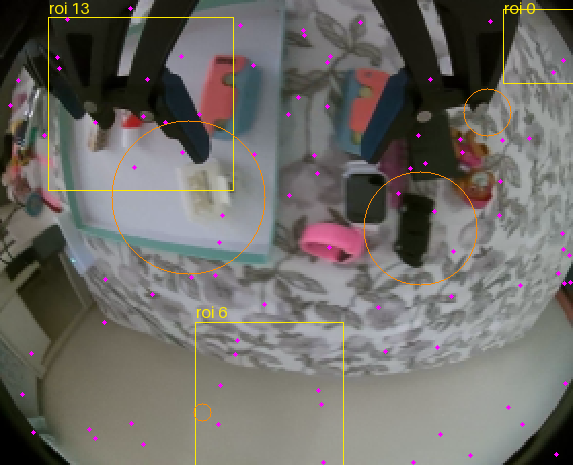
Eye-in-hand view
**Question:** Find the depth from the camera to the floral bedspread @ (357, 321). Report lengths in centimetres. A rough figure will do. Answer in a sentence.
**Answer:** The z-distance from the camera to the floral bedspread @ (357, 321) is 26 cm.

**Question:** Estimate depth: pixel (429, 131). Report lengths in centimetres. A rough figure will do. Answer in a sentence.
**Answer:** The camera sees pixel (429, 131) at a depth of 13 cm.

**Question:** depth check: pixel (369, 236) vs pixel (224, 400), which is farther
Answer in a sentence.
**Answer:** Given pixel (369, 236) and pixel (224, 400), the farther one from the lens is pixel (224, 400).

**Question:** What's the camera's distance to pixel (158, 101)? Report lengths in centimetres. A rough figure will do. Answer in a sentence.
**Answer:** In camera coordinates, pixel (158, 101) has a depth of 6 cm.

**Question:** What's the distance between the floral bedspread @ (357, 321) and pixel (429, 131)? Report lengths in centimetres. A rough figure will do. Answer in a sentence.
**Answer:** distance from the floral bedspread @ (357, 321) to pixel (429, 131) is roughly 24 cm

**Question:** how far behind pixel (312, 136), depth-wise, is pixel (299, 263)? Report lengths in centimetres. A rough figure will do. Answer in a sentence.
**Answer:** Measured from the camera, pixel (299, 263) sits behind pixel (312, 136) by 5 cm.

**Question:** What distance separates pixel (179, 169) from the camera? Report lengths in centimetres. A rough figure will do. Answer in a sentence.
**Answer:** The camera is separated from pixel (179, 169) by 16 cm.

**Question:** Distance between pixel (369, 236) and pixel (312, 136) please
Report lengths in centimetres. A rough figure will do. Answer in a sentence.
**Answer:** A straight line from pixel (369, 236) to pixel (312, 136) would be 11 cm long.

